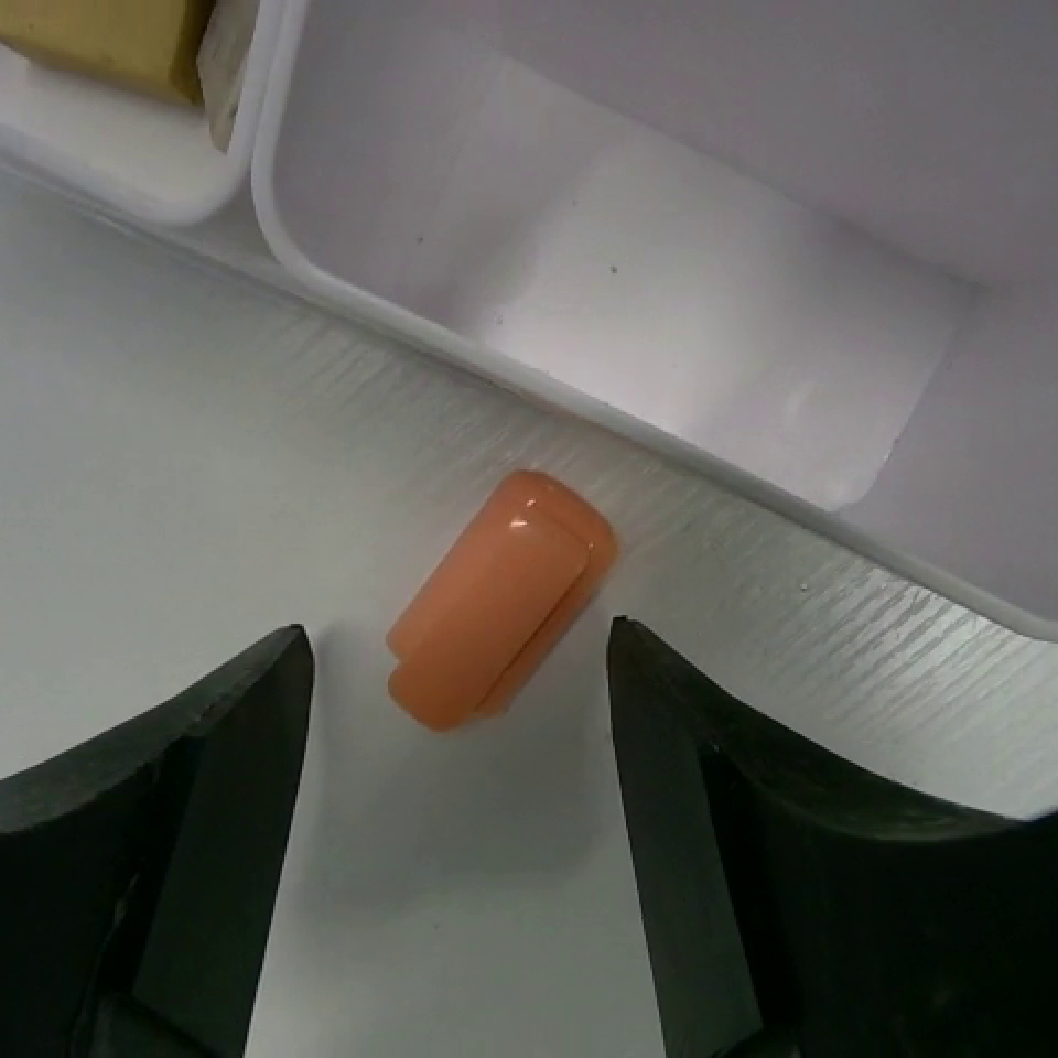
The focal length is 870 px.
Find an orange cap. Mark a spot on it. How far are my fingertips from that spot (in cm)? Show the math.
Where the fingertips would meet: at (458, 648), depth: about 14.9 cm
Orange cap: at (536, 552), depth: about 14.3 cm
Forward = object depth - fingertip depth = 14.3 - 14.9 = -0.6 cm
Right of the fingertips: about 1.3 cm
Down from the fingertips: about -1.6 cm
Total distance = sqrt(forward^2 + right^2 + down^2) = sqrt((-0.6)^2 + 1.3^2 + (-1.6)^2) = 2.1 cm
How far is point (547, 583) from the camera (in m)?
0.144
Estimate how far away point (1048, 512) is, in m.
0.100
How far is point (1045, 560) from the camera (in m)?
0.094
